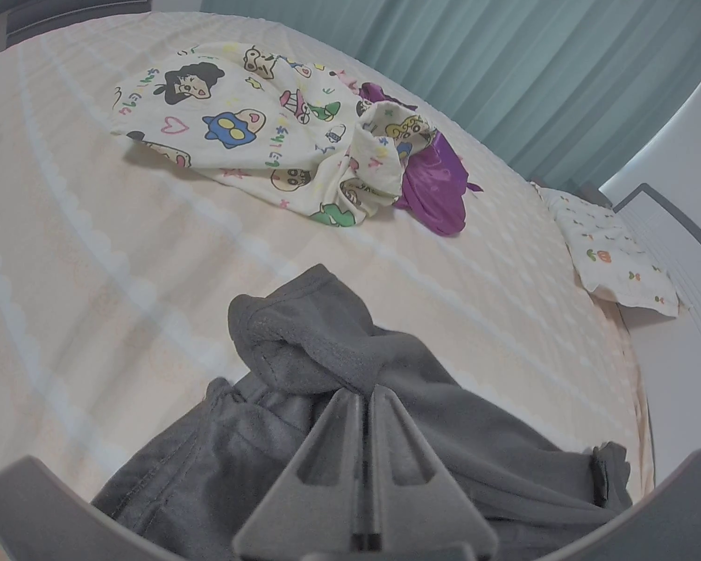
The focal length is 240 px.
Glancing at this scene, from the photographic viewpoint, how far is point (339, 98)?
0.882 ft

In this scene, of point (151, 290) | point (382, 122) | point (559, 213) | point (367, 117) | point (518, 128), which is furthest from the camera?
point (518, 128)

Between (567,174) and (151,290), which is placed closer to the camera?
(151,290)

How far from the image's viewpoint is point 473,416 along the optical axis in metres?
0.143

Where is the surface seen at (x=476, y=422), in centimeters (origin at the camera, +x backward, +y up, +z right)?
(-14.2, -10.0, 8.6)

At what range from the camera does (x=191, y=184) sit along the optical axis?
0.173 meters

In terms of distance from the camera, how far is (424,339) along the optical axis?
190 millimetres

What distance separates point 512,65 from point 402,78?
0.613 metres

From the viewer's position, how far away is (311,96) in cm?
26.8

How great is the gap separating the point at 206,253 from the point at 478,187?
1.520 feet

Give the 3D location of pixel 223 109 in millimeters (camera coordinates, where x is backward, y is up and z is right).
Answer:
(-176, 153, -119)

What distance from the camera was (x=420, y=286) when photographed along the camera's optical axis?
220mm

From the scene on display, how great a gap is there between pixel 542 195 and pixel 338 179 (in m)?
1.051

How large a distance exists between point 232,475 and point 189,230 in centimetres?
15.1

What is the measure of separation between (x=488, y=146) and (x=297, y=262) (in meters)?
1.499

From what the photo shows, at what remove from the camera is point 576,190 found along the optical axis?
3.370 feet

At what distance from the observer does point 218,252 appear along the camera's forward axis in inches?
6.13

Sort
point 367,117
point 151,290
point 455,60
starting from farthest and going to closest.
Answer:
point 455,60, point 367,117, point 151,290

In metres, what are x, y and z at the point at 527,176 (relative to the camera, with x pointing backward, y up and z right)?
(-1.178, 0.623, 1.072)

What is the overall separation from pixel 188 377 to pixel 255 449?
2.09 inches

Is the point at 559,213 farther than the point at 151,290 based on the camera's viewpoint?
Yes

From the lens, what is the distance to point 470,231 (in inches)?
12.80
